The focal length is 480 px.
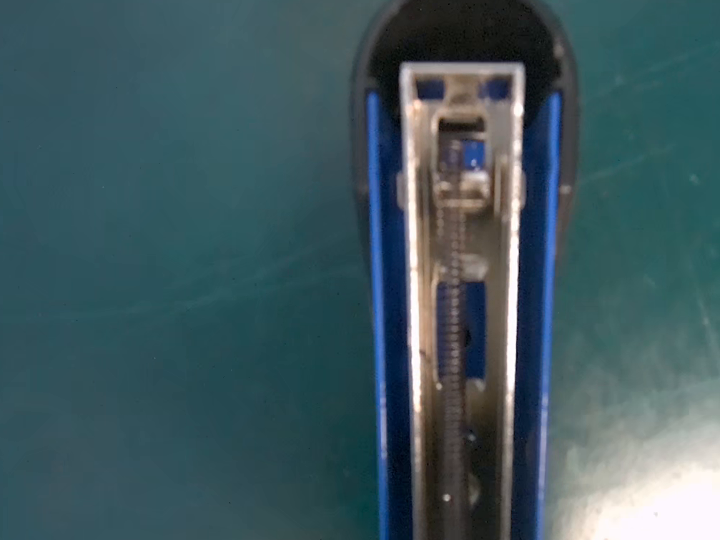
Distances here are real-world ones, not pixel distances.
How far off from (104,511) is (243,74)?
0.09 meters

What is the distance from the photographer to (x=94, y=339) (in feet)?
0.35

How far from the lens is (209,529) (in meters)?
0.10

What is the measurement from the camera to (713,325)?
81mm

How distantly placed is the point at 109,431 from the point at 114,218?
1.58 inches

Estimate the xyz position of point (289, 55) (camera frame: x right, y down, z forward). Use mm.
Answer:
(-12, -36, 99)

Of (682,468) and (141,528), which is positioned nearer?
(682,468)

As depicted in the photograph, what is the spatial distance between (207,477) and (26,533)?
4.1 centimetres

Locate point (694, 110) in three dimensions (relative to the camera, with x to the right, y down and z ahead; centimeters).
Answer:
(6.2, -2.8, 8.2)

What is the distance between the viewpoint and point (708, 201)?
0.08m

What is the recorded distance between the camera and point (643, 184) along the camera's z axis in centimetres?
8.4

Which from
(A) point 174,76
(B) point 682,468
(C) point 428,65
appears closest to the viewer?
(C) point 428,65

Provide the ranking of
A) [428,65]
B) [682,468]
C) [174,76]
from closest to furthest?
[428,65] < [682,468] < [174,76]

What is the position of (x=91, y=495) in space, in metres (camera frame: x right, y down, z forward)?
(-0.054, 0.044, 0.108)

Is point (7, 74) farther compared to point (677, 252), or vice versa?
point (7, 74)

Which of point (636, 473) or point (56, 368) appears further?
point (56, 368)

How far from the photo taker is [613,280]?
0.09 meters

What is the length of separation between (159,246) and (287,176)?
0.03 meters

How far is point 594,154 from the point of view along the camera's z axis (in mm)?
86

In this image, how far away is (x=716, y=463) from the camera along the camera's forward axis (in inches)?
3.18

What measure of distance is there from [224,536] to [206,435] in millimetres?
20

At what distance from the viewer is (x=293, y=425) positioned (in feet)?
0.33
